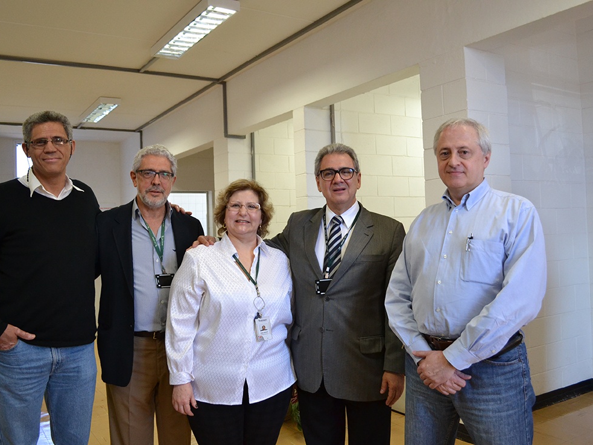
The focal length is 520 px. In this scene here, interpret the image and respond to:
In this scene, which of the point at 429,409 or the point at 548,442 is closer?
the point at 429,409

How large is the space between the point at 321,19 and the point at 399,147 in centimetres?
171

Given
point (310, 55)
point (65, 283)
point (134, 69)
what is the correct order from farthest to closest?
point (134, 69) > point (310, 55) > point (65, 283)

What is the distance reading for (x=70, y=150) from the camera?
7.51ft

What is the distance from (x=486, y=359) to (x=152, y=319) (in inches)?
55.5

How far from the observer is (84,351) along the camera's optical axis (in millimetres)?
2258

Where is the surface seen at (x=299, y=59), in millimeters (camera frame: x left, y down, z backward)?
(-28, -1551, -4951)

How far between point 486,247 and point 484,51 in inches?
83.3

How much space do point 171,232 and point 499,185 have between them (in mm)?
2230

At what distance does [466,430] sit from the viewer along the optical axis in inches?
140

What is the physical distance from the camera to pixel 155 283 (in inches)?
92.9

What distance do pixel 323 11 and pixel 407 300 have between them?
312cm

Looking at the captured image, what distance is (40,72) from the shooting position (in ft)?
18.4

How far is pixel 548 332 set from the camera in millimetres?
4224

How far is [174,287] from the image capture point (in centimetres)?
215

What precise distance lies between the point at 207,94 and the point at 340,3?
115 inches

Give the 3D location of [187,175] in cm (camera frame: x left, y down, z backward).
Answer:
(193, -83, -912)

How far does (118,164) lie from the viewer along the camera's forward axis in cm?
986

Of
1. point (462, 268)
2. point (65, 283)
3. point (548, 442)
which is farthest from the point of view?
point (548, 442)

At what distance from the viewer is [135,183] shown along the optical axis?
243cm

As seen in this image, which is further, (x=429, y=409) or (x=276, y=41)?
(x=276, y=41)

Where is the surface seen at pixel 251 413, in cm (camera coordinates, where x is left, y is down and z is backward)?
(19, 79, -214)

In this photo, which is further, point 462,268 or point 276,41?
point 276,41
